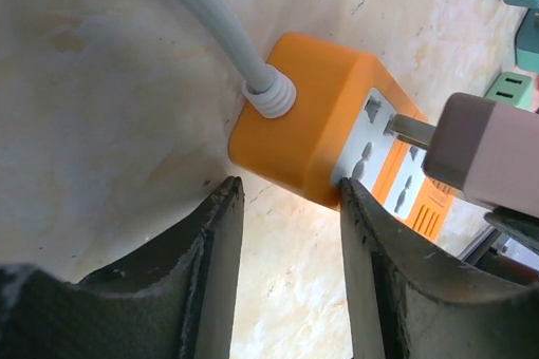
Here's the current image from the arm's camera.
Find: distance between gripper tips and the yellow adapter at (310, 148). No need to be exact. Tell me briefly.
Around 1 inch, I'd say.
